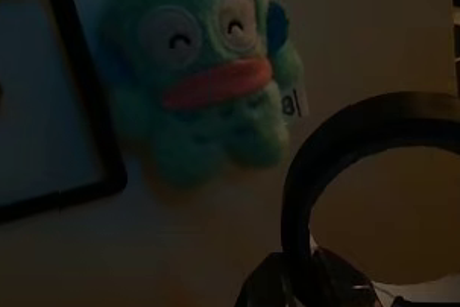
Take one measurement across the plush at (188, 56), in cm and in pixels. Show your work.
Actual span ≈ 7.8 cm
Edges: (107, 78), (287, 31)
Apparent span = √((287 - 107)² + (78 - 31)²) = 186 px
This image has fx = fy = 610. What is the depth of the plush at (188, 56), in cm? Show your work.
Depth = focal length · actual span / apparent span = 610 · 7.8 / 186 = 25.6 cm
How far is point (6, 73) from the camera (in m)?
0.232
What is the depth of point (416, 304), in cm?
8.7
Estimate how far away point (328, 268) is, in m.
0.100
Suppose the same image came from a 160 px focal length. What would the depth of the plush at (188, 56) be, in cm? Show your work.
Depth = focal length · actual span / apparent span = 160 · 7.8 / 186 = 6.7 cm
